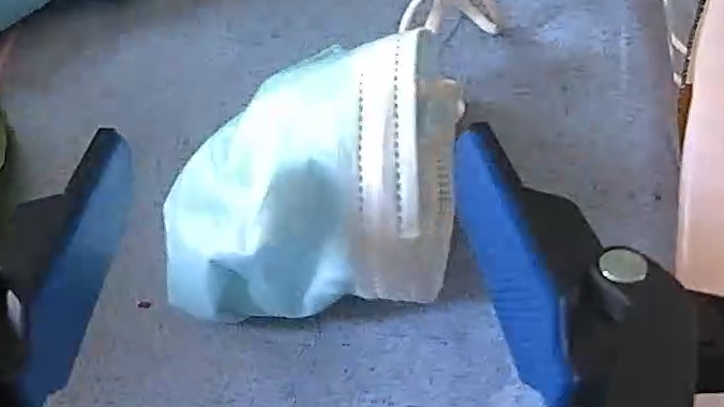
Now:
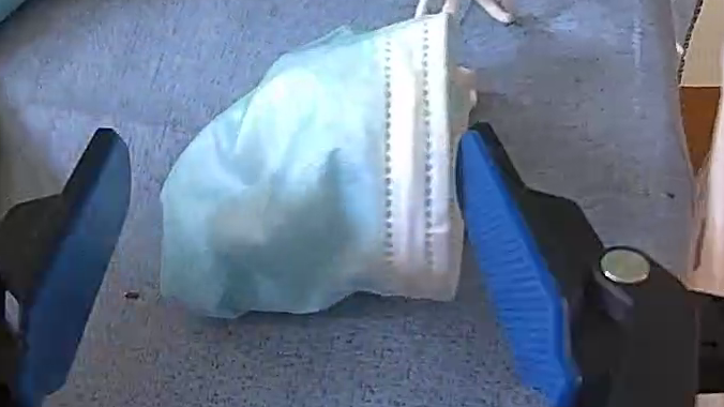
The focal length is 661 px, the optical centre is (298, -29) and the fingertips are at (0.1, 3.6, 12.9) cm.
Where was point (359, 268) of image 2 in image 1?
[345, 272]
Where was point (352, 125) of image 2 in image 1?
[332, 138]
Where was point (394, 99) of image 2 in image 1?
[367, 112]
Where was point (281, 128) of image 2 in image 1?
[270, 143]
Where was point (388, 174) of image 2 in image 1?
[360, 182]
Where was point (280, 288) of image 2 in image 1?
[274, 293]
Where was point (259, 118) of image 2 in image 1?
[249, 134]
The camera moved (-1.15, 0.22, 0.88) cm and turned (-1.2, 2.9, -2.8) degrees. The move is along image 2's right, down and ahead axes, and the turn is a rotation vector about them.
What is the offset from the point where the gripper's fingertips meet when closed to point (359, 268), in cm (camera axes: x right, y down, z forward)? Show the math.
In image 1: (345, 272)
Lens distortion: noticeable, but triangulation still works here
Without the rotation = (345, 272) rotated by (1.2, -2.9, 2.8) degrees = (297, 256)
Disparity in x = 297 − 359 = -62 px
Pixels from centre = 297 − 298 = -1 px
Depth = (focal length × move right − pixels from centre × move ahead) / disparity = (661 × (-1.15) − (-1) × 0.88) / (-62) = (-760.15 − (-0.88)) / (-62) = -759.27 / (-62) = 12.2 cm
Right of the camera ≈ 1.2 cm
Down from the camera ≈ 5.9 cm
From the fingertips = (right, down, depth) − fingertips = (1.2, 5.9, 12.2) − (0.1, 3.6, 12.9) = (1.1, 2.3, -0.7) cm
If I closed now, would that point be between the fingertips? no
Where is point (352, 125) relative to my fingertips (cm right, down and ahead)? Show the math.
In image 1: (332, 138)
Lens distortion: small
Without the rotation = (332, 138) rotated by (1.2, -2.9, 2.8) degrees = (291, 124)
Disparity in x = 291 − 352 = -61 px
Pixels from centre = 291 − 298 = -7 px
Depth = (focal length × move right − pixels from centre × move ahead) / disparity = (661 × (-1.15) − (-7) × 0.88) / (-61) = (-760.15 − (-6.16)) / (-61) = -753.99 / (-61) = 12.4 cm
Right of the camera = (x − centre x) × depth / focal length = (352 − 298) × 12.4 / 661 = 1.0 cm
Down from the camera = (y − centre y) × depth / focal length = (125 − (-29)) × 12.4 / 661 = 2.9 cm
From the fingertips = (right, down, depth) − fingertips = (1.0, 2.9, 12.4) − (0.1, 3.6, 12.9) = (0.9, -0.7, -0.5) cm
If I closed now, would that point be between the fingertips? yes
